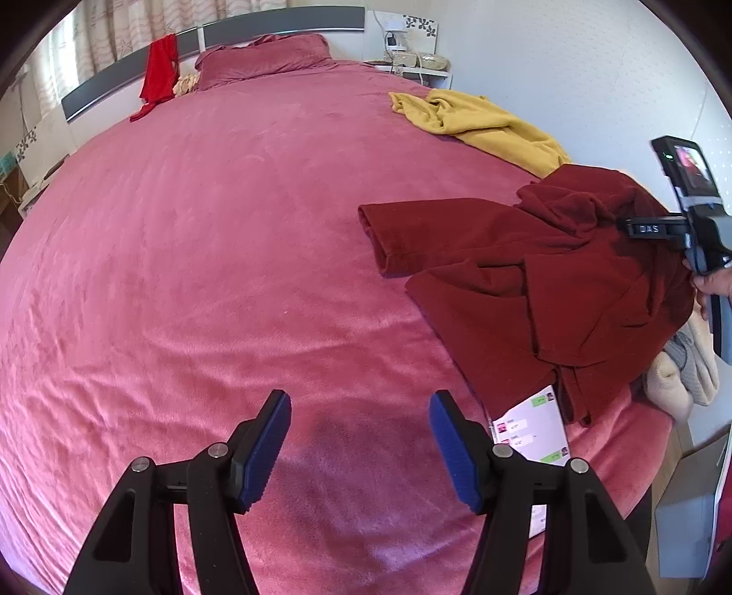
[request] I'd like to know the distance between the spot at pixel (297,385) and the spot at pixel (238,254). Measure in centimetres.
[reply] approx. 14.9 cm
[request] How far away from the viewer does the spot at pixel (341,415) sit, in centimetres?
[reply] approx. 18.8 cm
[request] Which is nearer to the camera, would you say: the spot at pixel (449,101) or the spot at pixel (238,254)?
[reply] the spot at pixel (238,254)
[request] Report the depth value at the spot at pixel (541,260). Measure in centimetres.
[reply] approx. 24.0 cm
